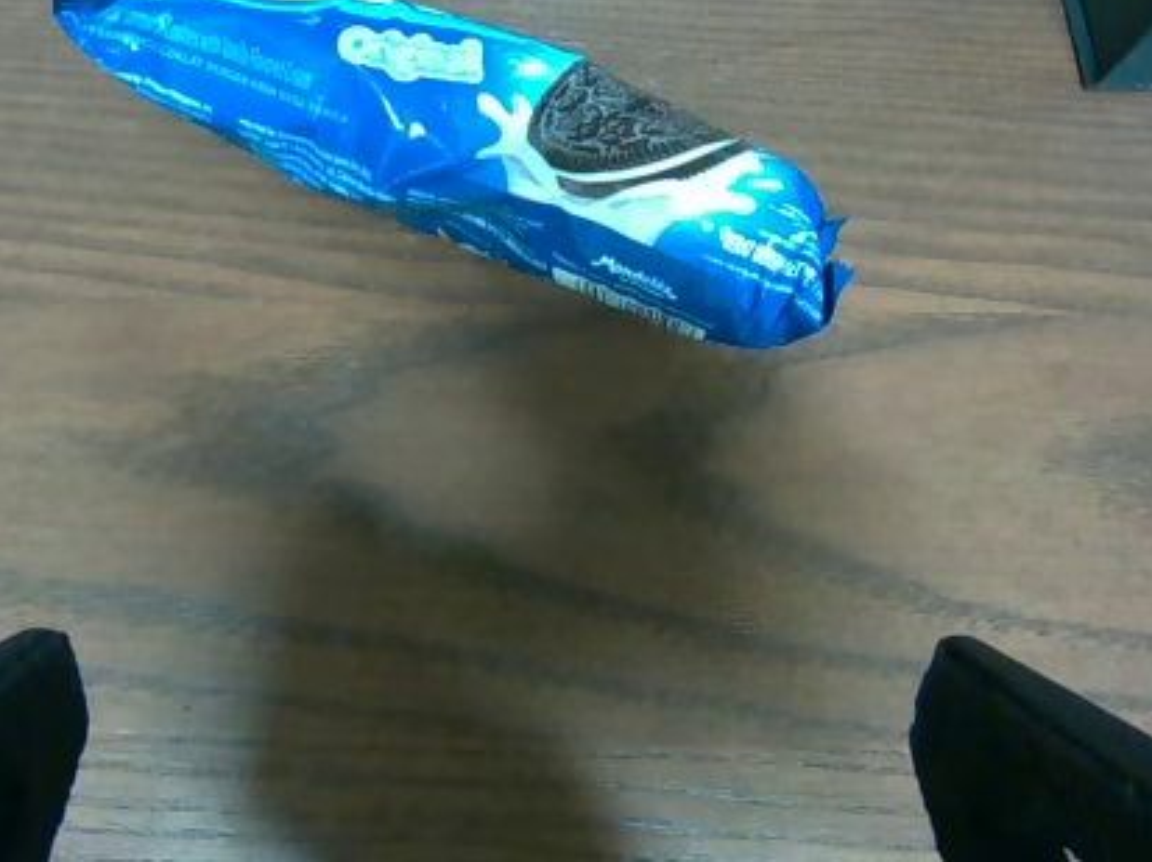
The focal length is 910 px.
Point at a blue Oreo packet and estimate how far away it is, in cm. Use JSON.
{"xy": [458, 124], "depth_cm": 19.3}
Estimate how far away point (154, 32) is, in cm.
19.9
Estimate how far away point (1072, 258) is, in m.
0.22
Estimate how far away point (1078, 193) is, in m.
0.23
